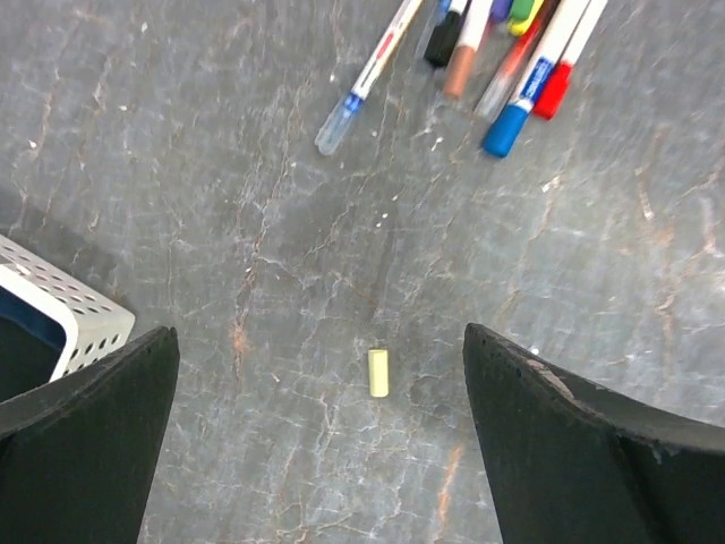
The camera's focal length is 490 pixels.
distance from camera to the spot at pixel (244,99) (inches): 13
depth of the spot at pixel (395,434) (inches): 13
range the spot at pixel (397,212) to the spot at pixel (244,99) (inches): 5
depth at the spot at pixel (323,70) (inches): 13
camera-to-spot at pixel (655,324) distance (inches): 13
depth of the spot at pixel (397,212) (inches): 13
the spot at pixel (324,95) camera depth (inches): 13
